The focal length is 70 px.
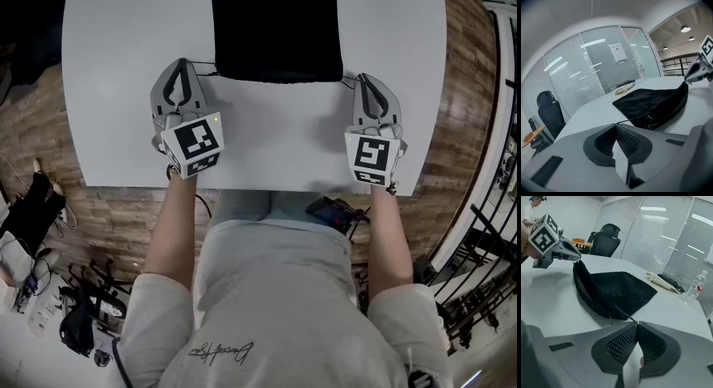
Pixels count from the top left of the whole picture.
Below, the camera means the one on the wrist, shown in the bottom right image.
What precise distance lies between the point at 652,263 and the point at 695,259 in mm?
735

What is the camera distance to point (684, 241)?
2.102 feet

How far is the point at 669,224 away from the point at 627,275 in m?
1.332

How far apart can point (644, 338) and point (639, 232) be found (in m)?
1.732

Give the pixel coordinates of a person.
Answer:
(531, 208)

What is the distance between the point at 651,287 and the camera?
361 mm

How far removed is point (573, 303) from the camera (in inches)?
7.12

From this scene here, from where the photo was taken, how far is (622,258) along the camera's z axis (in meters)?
1.661

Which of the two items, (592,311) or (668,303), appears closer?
(592,311)

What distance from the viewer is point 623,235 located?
1481 mm

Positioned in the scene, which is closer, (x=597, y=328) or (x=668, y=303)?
(x=597, y=328)

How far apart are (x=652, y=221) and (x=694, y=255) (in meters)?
1.005

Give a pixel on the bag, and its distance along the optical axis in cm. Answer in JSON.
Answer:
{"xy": [614, 288], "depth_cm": 27.4}

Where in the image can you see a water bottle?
(695, 288)

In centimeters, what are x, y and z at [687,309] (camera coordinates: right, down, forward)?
(36.0, 10.3, 26.8)

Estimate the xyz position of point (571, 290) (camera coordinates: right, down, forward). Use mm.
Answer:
(-137, -1, 216)

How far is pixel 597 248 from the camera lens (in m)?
0.895

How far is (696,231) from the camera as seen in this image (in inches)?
17.09

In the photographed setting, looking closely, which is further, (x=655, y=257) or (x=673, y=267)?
(x=655, y=257)

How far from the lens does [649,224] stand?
97.3 centimetres
